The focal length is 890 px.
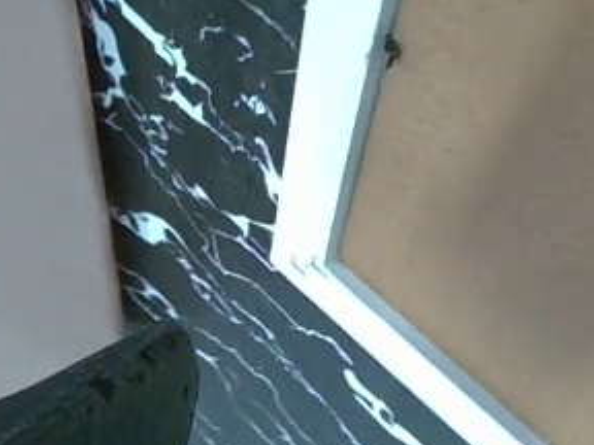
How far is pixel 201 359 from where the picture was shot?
40.0 centimetres

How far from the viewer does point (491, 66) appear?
182 mm

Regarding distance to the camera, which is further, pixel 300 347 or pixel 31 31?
pixel 300 347

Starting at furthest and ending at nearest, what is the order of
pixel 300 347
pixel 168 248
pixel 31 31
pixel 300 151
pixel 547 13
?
1. pixel 168 248
2. pixel 300 347
3. pixel 31 31
4. pixel 300 151
5. pixel 547 13

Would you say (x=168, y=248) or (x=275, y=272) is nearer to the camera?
(x=275, y=272)

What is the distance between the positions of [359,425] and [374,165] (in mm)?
124

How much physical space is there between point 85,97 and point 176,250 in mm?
68

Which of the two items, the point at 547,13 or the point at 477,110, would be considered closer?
the point at 547,13

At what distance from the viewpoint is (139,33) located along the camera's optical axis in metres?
0.289

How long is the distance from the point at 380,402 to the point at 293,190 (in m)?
0.083

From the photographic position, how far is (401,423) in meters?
0.298

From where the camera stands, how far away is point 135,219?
37.3 centimetres

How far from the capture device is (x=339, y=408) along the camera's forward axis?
326 mm

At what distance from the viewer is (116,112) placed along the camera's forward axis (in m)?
0.330

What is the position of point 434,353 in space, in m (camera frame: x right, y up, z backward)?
(0.040, -0.038, -0.256)

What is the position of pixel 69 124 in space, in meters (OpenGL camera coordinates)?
(-0.075, 0.033, -0.324)

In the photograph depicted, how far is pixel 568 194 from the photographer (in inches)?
7.27

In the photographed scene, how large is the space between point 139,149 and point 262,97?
9.0cm

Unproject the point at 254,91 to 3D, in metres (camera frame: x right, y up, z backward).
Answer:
(-0.010, 0.037, -0.257)

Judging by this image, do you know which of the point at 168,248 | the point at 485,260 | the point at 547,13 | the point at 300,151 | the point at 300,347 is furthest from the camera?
the point at 168,248

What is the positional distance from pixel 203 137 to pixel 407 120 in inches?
3.82

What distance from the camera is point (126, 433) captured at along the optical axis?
126 millimetres

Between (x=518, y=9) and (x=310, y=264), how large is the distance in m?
0.130
